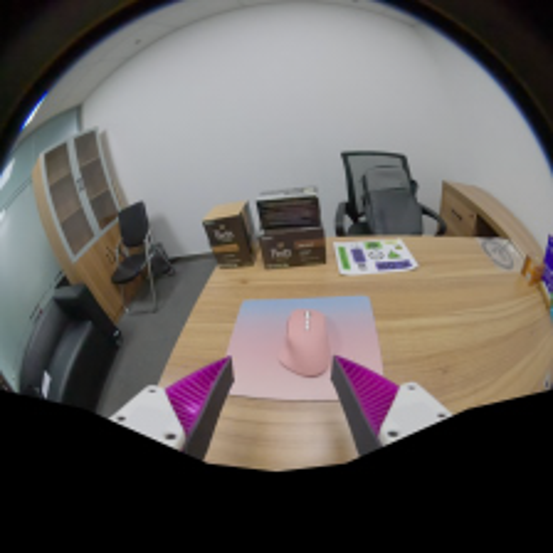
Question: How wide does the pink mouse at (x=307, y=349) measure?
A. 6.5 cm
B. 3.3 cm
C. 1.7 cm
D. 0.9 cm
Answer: A

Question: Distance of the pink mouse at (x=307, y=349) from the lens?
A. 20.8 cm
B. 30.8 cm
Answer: B

